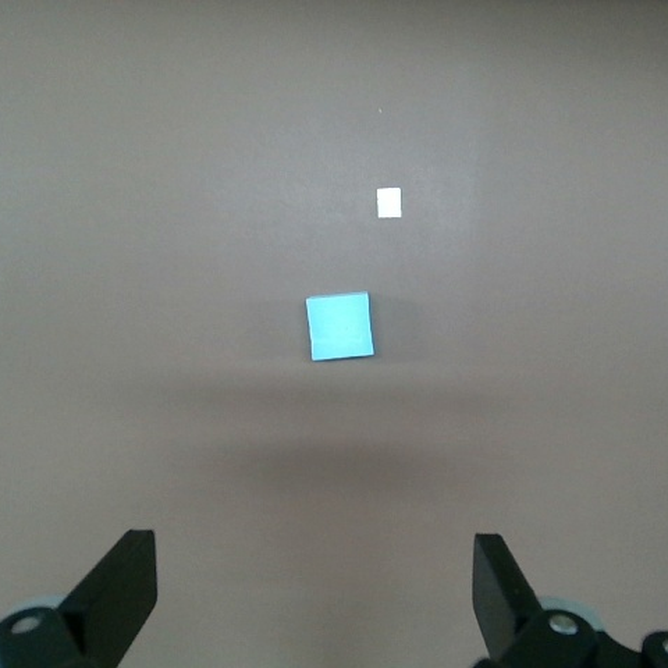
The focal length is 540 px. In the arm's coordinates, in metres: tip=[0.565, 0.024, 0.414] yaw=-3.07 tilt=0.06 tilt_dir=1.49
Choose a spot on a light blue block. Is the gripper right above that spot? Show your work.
Light blue block: pixel (338, 316)
Where the gripper would land: (344, 345)
Offset right in the image ≈ -0.006 m
Offset up in the image ≈ 0.029 m
Image right, in the arm's axes = (cos(yaw), sin(yaw)) = (cos(-3.07), sin(-3.07)) = (-0.997, -0.072)
Image up, in the arm's axes = (-sin(yaw), cos(yaw)) = (0.072, -0.997)
Move = offset right × image right + offset up × image up = -0.006 × (-0.997, -0.072) + 0.029 × (0.072, -0.997) = (0.008, -0.028) m
New position = tip + move = (0.565, 0.024) + (0.008, -0.028) = (0.573, -0.004) m
Distance to move = √(0.008² + (-0.028)²) = 0.029 m
Lined up (within 0.02 m)? 0.029 ≥ 0.02, so no
